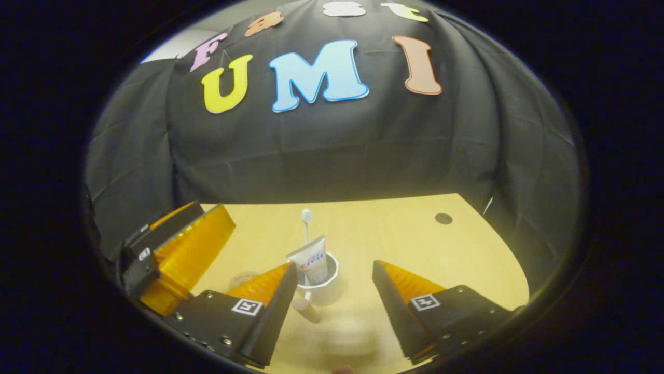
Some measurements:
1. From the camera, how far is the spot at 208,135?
58.3 cm
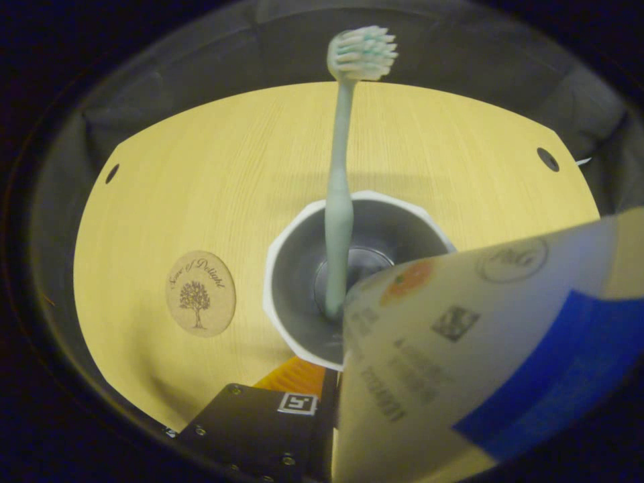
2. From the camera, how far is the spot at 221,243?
18.2 cm
